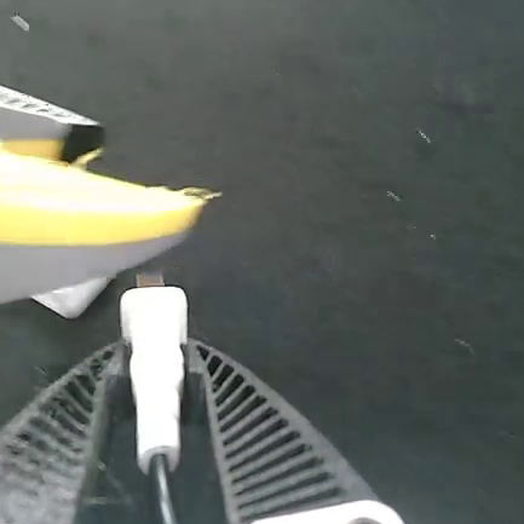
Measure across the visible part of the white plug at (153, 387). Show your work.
Real size ~ 3.8 cm
Opposite edges: (153, 286), (153, 456)
Size in the image = 456 - 286 = 170 px
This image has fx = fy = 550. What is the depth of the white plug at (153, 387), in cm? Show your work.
Depth = focal length * real size / size in the image = 550 * 3.8 / 170 = 12.3 cm
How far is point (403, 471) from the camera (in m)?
0.17
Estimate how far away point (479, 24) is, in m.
0.29
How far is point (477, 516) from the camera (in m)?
0.16
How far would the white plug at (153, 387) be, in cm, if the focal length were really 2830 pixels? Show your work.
Depth = focal length * real size / size in the image = 2830 * 3.8 / 170 = 63.3 cm
